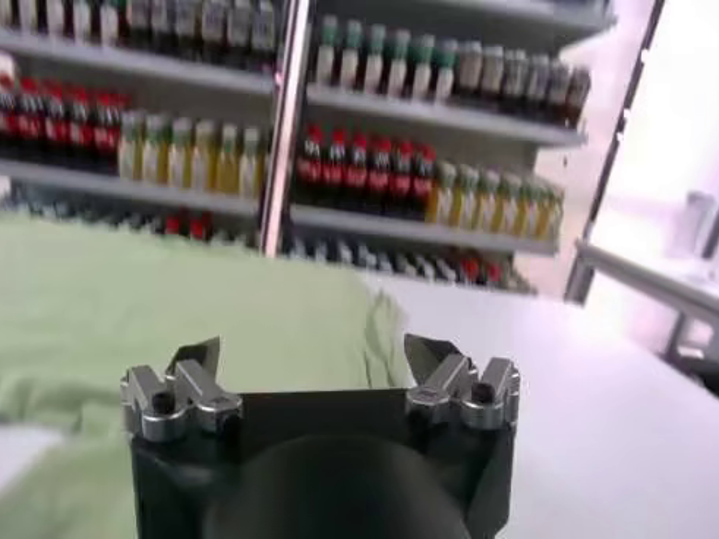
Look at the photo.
Could you check which is nearer to the camera, pixel (x=22, y=428) or the shirt seen at (x=71, y=309)? pixel (x=22, y=428)
Could you check which is nearer to the camera, pixel (x=691, y=148) or pixel (x=34, y=246)? pixel (x=34, y=246)
Could you check which is nearer to the camera, pixel (x=434, y=320) or pixel (x=686, y=223)? pixel (x=434, y=320)
Could you check which is nearer to the camera, pixel (x=713, y=128) or pixel (x=57, y=177)? pixel (x=57, y=177)
